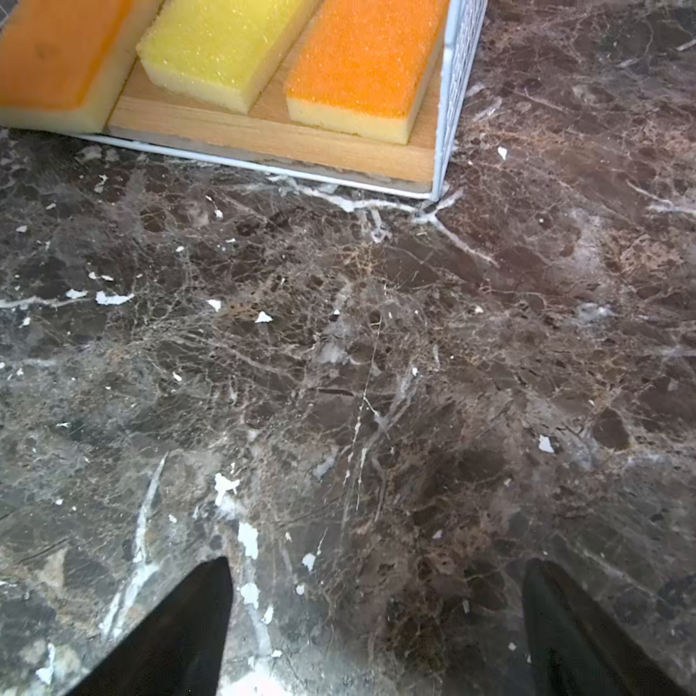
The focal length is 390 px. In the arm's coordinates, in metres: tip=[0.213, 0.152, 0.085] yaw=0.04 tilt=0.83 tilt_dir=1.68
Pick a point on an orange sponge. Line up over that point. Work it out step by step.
Orange sponge: pixel (356, 83)
Going straight down, the gripper lands at: (383, 555)
Gap right in the picture ≈ -0.008 m
Gap up in the picture ≈ 0.218 m
Picture right, in the arm's axes = (cos(yaw), sin(yaw)) = (cos(0.04), sin(0.04)) = (0.999, 0.040)
Picture up, in the arm's axes = (-sin(yaw), cos(yaw)) = (-0.040, 0.999)
Move = gap right × picture right + gap up × picture up = -0.008 × (0.999, 0.040) + 0.218 × (-0.040, 0.999) = (-0.017, 0.217) m
Target = tip + move = (0.213, 0.152) + (-0.017, 0.217) = (0.196, 0.369) m
Length of the move = √((-0.017)² + 0.217²) = 0.218 m
Already lined up (within 0.02 m)? 0.218 ≥ 0.02, so no
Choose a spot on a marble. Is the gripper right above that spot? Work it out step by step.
Marble: pixel (600, 366)
Going straight down, the gripper lands at: (383, 555)
Gap right in the picture ≈ 0.105 m
Gap up in the picture ≈ 0.077 m
Picture right, in the arm's axes = (cos(yaw), sin(yaw)) = (cos(0.04), sin(0.04)) = (0.999, 0.040)
Picture up, in the arm's axes = (-sin(yaw), cos(yaw)) = (-0.040, 0.999)
Move = gap right × picture right + gap up × picture up = 0.105 × (0.999, 0.040) + 0.077 × (-0.040, 0.999) = (0.102, 0.081) m
Target = tip + move = (0.213, 0.152) + (0.102, 0.081) = (0.315, 0.233) m
Length of the move = √(0.102² + 0.081²) = 0.130 m
Lined up (within 0.02 m)? 0.130 ≥ 0.02, so no
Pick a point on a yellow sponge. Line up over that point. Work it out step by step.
Yellow sponge: pixel (213, 47)
Going straight down, the gripper lands at: (383, 555)
Gap right in the picture ≈ -0.091 m
Gap up in the picture ≈ 0.251 m
Picture right, in the arm's axes = (cos(yaw), sin(yaw)) = (cos(0.04), sin(0.04)) = (0.999, 0.040)
Picture up, in the arm's axes = (-sin(yaw), cos(yaw)) = (-0.040, 0.999)
Move = gap right × picture right + gap up × picture up = -0.091 × (0.999, 0.040) + 0.251 × (-0.040, 0.999) = (-0.101, 0.247) m
Target = tip + move = (0.213, 0.152) + (-0.101, 0.247) = (0.112, 0.399) m
Length of the move = √((-0.101)² + 0.247²) = 0.267 m
Already lined up (within 0.02 m)? 0.267 ≥ 0.02, so no
